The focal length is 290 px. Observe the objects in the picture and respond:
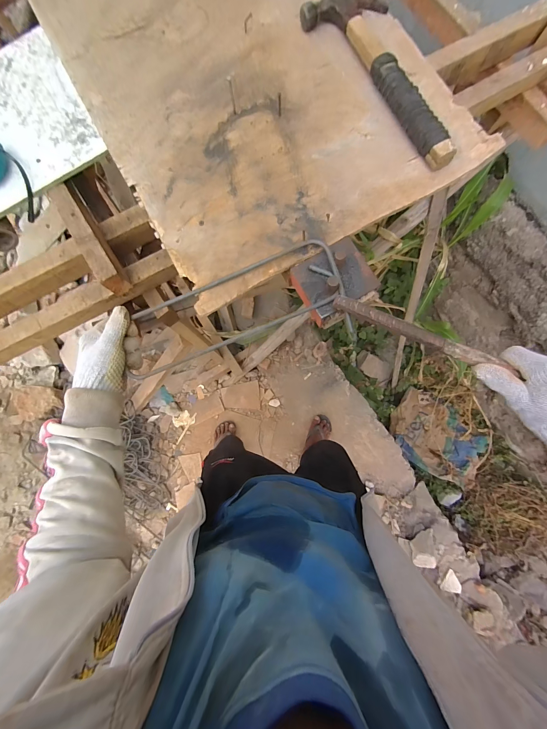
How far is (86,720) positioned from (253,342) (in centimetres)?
127.0

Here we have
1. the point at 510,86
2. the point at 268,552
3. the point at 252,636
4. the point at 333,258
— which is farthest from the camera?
the point at 510,86

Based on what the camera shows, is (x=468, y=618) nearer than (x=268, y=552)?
No

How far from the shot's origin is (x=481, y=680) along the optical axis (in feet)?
0.62

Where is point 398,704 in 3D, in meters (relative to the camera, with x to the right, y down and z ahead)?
(0.073, 0.199, 0.172)

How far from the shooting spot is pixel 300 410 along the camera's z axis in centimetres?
140.0

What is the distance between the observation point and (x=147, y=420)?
4.664ft

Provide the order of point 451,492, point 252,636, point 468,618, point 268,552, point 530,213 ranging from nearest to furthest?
point 252,636, point 268,552, point 530,213, point 468,618, point 451,492

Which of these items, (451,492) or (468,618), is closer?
(468,618)

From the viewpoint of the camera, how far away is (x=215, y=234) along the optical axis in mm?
455

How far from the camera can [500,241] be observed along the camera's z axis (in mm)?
1071

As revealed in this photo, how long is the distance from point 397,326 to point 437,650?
1.002ft

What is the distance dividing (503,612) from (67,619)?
5.728ft

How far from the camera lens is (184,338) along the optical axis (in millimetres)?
1019

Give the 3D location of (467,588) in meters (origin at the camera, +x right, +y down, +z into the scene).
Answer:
(0.822, 0.949, 1.246)

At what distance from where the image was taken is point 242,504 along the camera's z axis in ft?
1.59

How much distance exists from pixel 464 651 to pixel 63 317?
0.66 metres

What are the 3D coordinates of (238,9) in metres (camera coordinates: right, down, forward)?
(-0.059, -0.602, 0.498)

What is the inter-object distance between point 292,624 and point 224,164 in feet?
1.86

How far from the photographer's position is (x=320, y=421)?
1.35 meters

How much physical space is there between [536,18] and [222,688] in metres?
1.07

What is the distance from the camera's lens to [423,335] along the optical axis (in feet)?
1.23

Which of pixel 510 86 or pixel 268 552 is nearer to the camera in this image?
pixel 268 552
